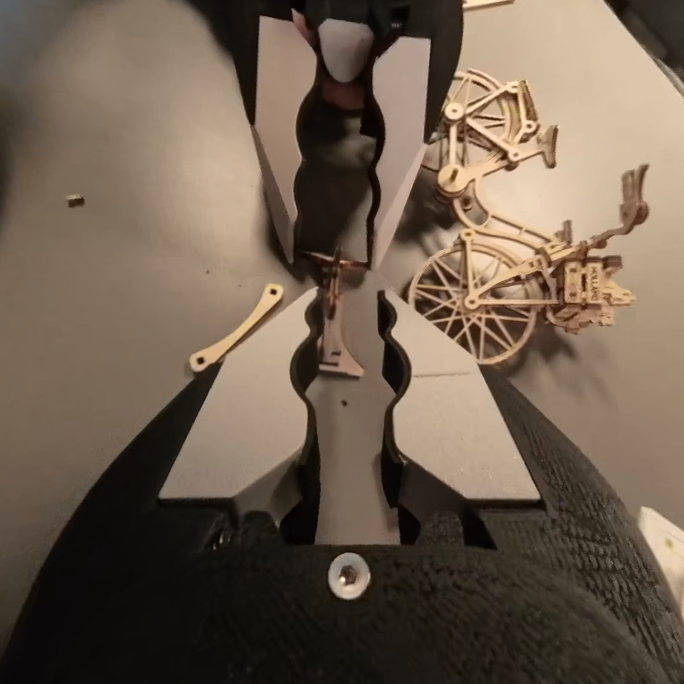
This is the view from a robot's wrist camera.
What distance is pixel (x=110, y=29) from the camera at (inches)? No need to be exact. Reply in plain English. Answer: About 9 inches.
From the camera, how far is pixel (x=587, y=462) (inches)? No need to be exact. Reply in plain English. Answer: That's 3 inches.
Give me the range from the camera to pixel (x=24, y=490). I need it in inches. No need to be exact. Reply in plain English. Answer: 6 inches.
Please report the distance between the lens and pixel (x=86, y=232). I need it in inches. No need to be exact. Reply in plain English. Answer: About 7 inches from the camera.
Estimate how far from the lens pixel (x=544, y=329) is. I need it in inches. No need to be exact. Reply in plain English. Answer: About 8 inches from the camera.
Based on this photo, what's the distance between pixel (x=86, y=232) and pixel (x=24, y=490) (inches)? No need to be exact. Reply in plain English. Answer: My estimate is 5 inches.
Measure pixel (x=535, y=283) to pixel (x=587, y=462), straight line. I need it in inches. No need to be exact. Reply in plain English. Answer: About 6 inches.
